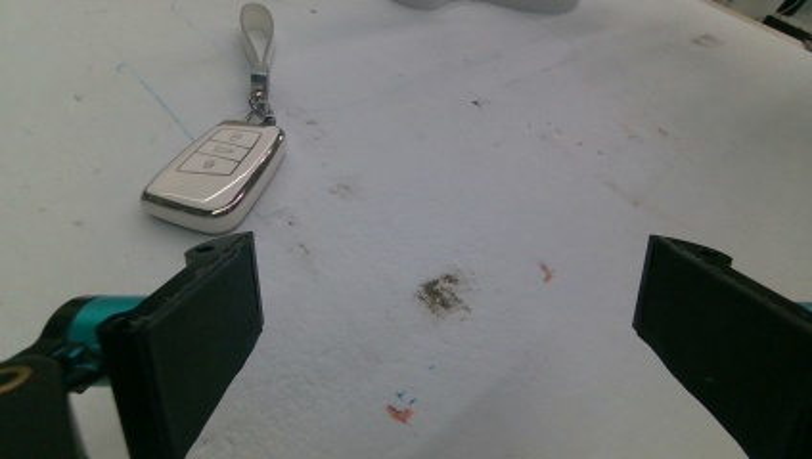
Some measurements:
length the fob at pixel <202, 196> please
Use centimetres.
It's 6.6 centimetres long.
